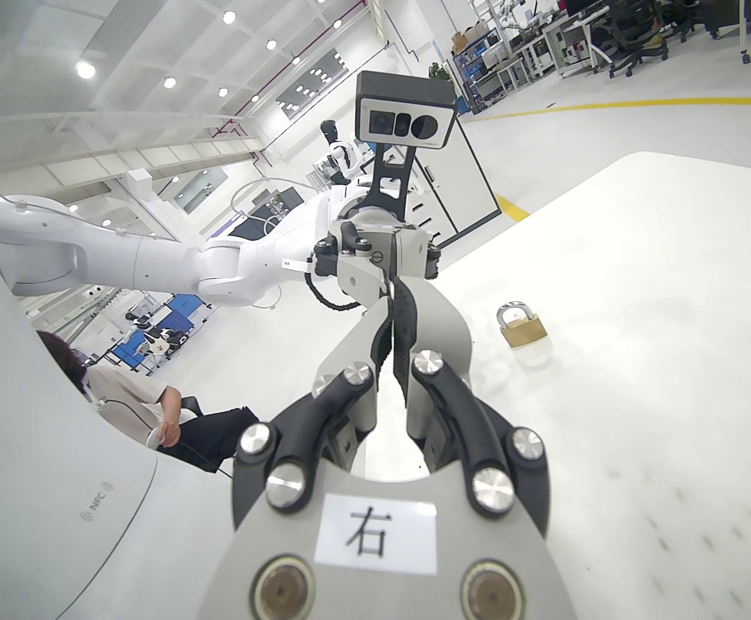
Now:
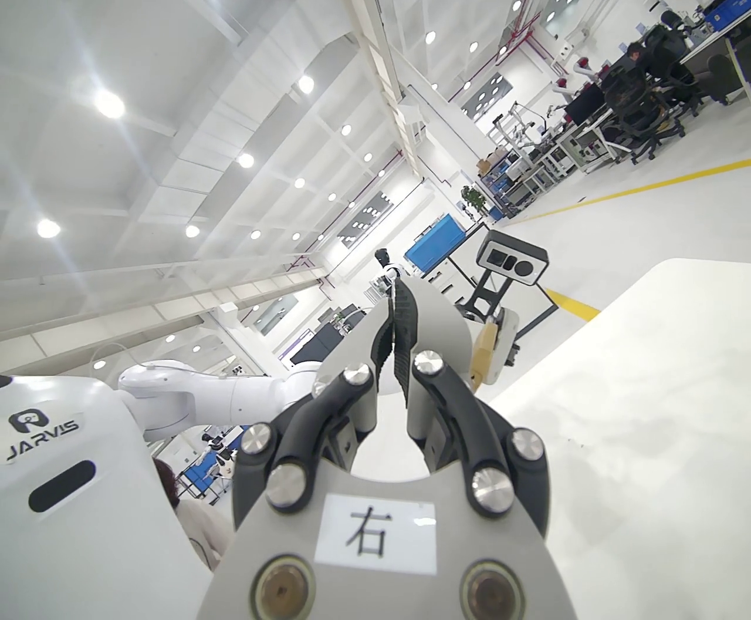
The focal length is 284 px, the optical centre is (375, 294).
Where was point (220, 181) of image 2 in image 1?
[121, 2]
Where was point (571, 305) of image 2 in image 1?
[514, 211]
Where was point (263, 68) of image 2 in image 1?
out of view
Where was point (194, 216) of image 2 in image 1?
[88, 49]
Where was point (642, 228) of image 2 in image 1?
[596, 145]
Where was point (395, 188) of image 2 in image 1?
[352, 49]
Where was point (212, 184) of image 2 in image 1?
[111, 2]
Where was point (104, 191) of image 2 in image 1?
out of view
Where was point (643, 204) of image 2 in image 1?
[605, 121]
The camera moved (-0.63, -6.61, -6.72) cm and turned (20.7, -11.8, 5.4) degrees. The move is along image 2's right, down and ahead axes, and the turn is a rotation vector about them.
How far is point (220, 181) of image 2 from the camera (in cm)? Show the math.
Same point in image 1: (121, 2)
Lens distortion: too large to triangulate
Depth by eye ~ 384.7 cm
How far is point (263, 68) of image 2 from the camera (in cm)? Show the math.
Same point in image 1: out of view, so can't triangulate
Depth by eye ~ 290.5 cm
